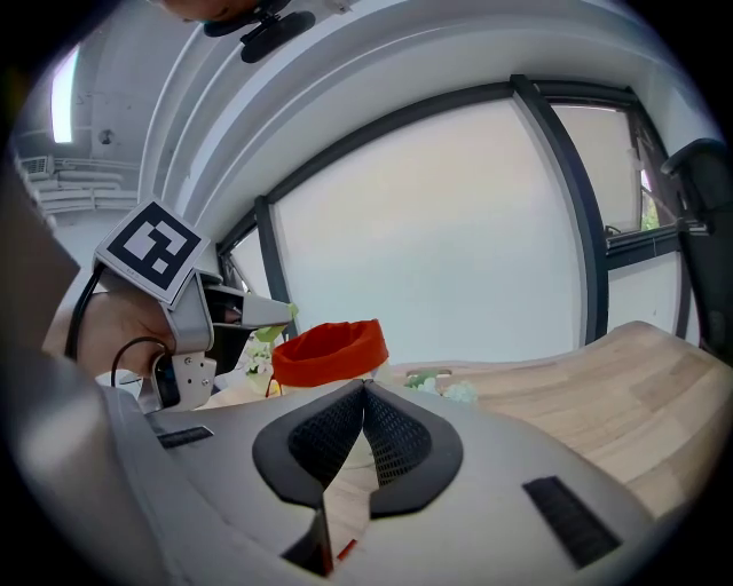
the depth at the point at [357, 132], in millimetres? It's roughly 692 millimetres from the lens.
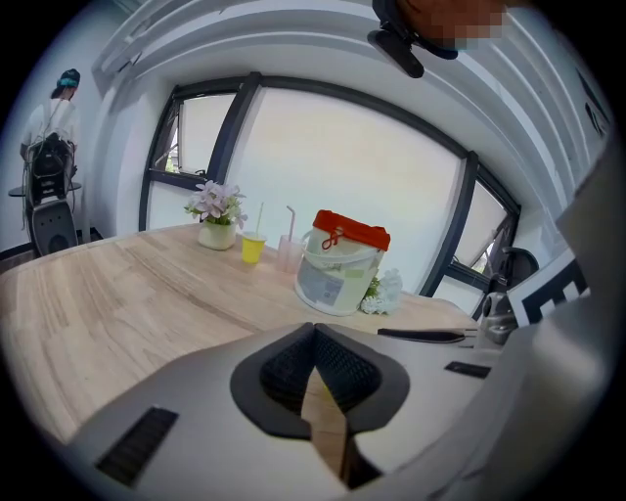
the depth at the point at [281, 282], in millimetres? It's roughly 358 millimetres from the lens.
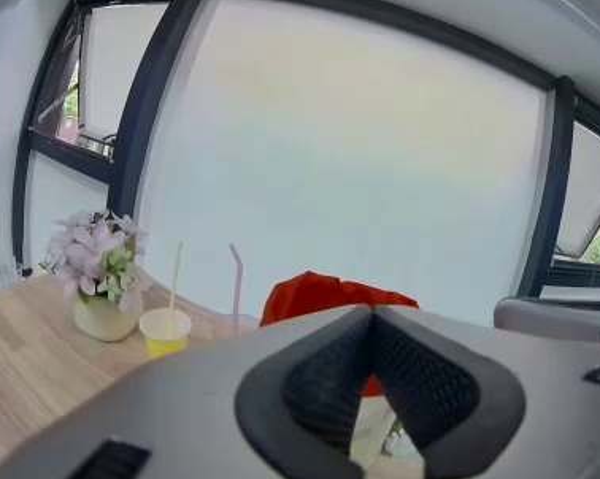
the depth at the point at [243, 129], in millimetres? It's roughly 798 millimetres from the lens.
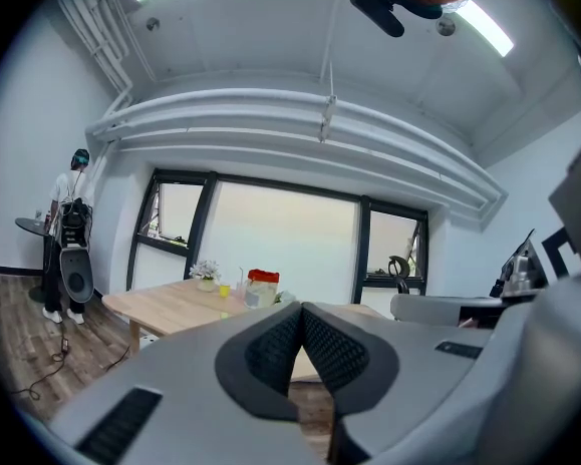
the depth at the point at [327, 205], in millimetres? It's roughly 1551 millimetres from the lens.
